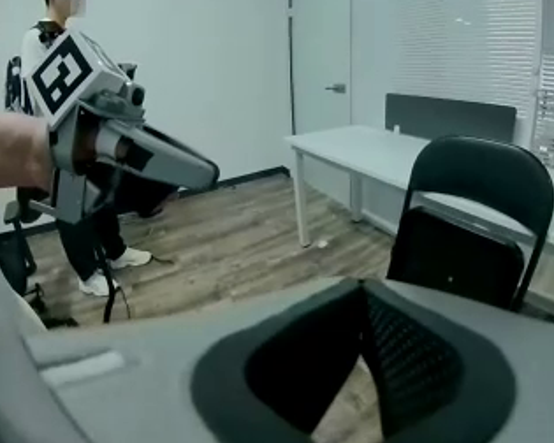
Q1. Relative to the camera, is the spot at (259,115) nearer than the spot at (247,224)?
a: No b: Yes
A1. a

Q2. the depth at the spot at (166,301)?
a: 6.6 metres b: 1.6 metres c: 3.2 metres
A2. b

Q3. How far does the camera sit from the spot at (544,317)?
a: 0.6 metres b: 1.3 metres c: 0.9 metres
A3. c

